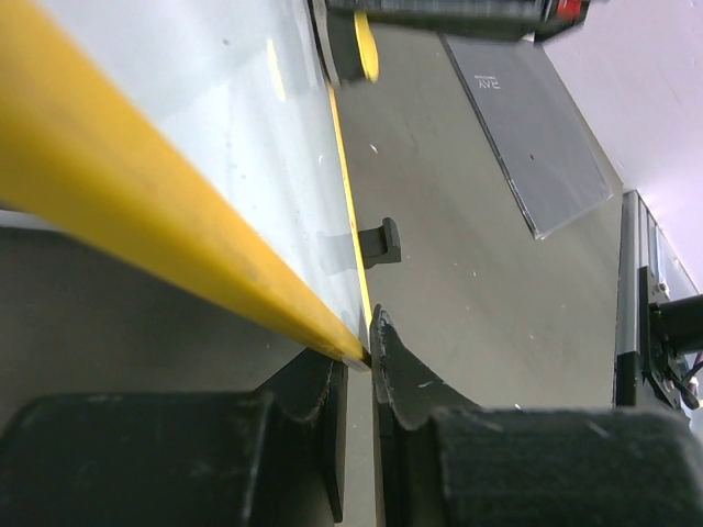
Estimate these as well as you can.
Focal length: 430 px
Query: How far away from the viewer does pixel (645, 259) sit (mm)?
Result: 581 millimetres
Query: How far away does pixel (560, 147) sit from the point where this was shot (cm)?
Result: 46.6 centimetres
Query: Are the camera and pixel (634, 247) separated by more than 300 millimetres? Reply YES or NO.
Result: YES
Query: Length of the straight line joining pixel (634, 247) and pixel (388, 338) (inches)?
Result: 23.0 inches
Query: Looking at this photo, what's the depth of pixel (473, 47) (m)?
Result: 0.409 metres
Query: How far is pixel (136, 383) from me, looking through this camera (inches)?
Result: 5.2 inches
